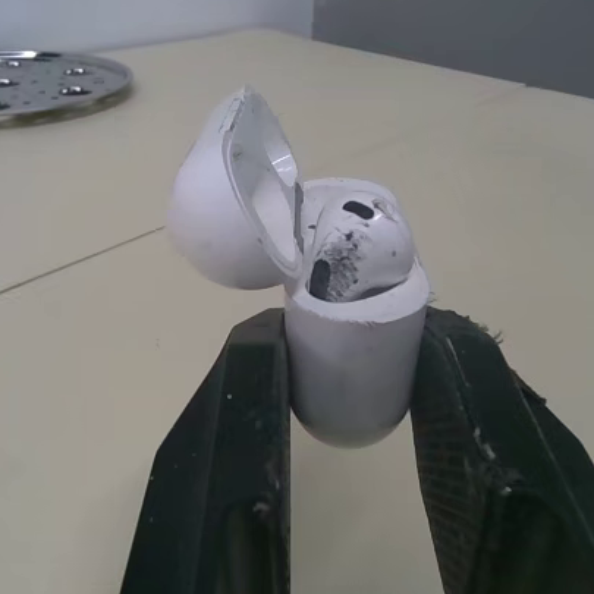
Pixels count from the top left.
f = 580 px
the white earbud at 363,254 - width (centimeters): 1.4
